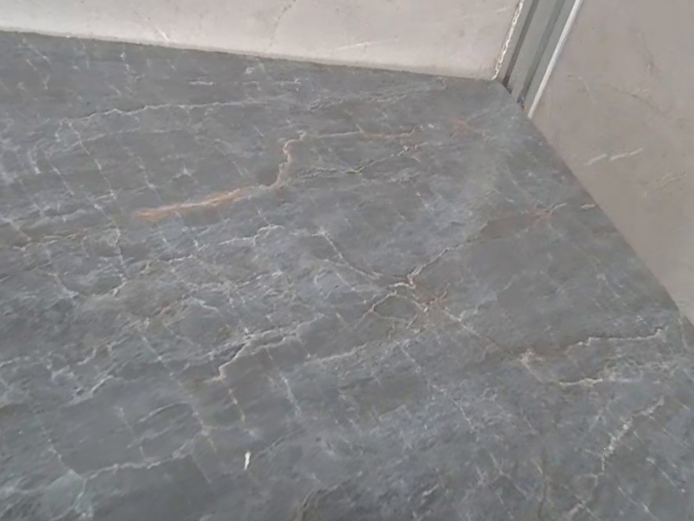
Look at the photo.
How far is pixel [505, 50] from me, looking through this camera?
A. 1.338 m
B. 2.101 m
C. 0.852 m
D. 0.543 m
D.
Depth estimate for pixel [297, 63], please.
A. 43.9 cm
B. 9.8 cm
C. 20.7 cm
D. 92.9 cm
A.
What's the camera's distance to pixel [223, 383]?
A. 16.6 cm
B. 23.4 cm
B.
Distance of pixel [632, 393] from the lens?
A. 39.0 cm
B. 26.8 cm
B.
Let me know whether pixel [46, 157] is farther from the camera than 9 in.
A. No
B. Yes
B.
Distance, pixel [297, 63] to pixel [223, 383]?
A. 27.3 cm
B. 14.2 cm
A.
